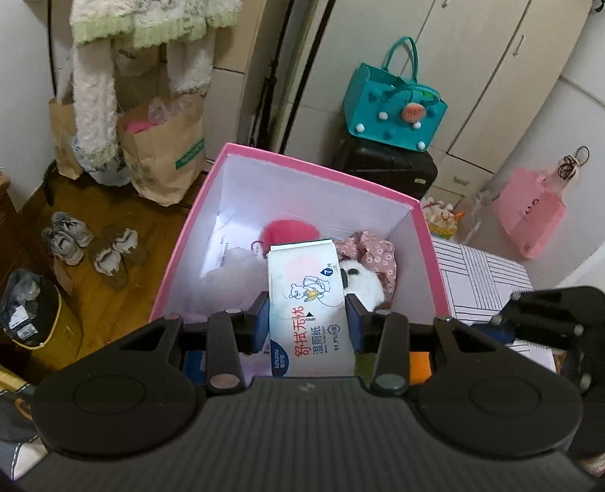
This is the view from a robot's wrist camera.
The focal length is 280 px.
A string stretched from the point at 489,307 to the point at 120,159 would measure 111 cm.
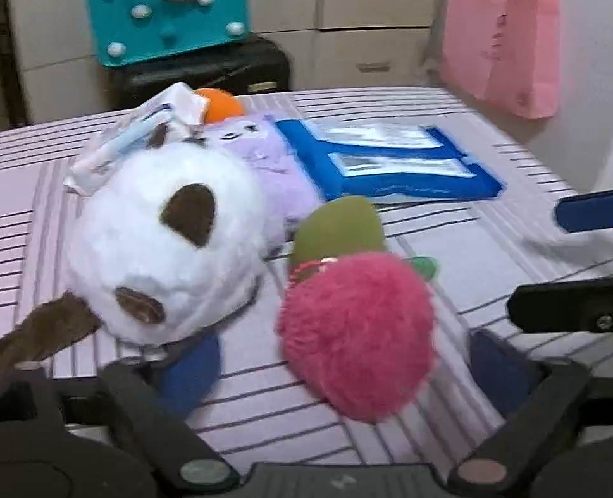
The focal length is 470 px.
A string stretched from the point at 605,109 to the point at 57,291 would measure 88 cm.
